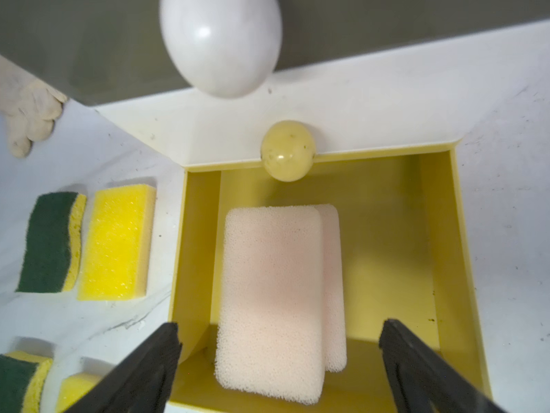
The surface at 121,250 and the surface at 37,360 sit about 15.1 centimeters from each other.
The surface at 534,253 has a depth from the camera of 16.7 centimeters.
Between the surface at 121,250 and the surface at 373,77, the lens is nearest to the surface at 373,77.
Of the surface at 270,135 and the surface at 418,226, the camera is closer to the surface at 270,135.
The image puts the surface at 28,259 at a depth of 27.9 centimeters.
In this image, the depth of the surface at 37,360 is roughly 25.9 centimeters.
